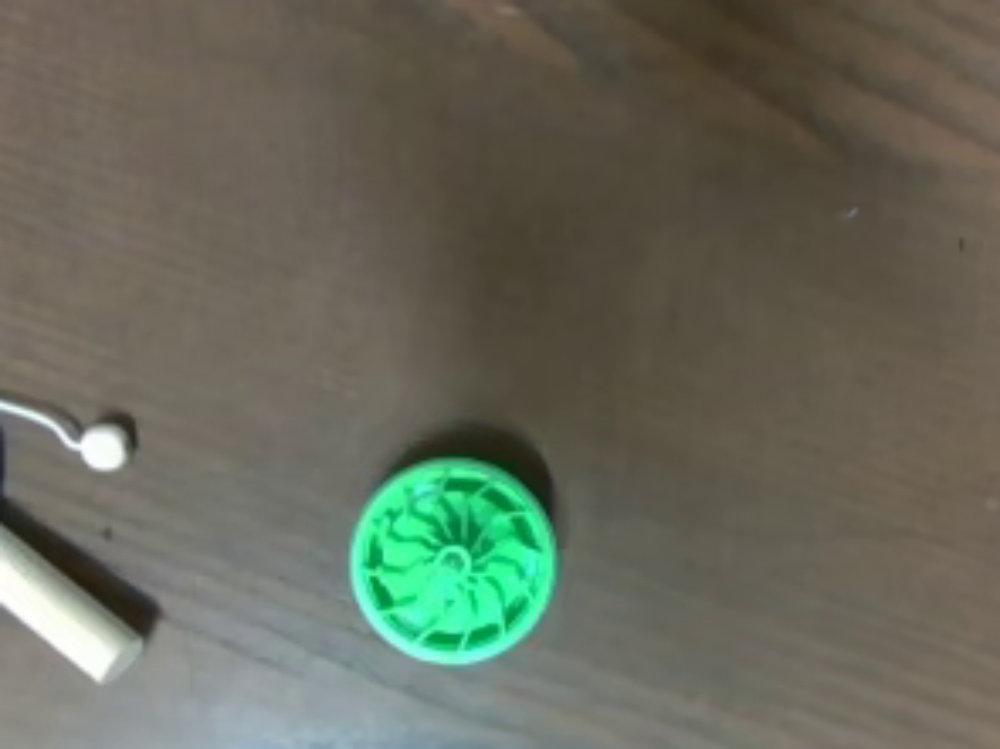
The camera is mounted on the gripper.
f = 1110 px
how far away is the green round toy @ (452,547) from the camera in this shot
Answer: I'd say 27.5 centimeters.
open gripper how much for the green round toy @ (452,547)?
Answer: Close to 5.0 centimeters.
